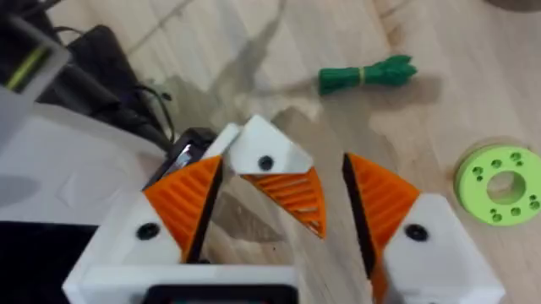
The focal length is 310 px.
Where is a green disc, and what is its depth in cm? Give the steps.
Location: (508, 209)
Endpoints: (497, 145), (497, 225)
Size in the image = 225 − 145 = 80 px
Actual size ≈ 8.8 cm
Depth = focal length × actual size ÷ size in the image = 310 × 8.8 ÷ 80 = 34.1 cm
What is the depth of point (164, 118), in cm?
39.9
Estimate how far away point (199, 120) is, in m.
0.392
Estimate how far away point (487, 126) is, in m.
0.336
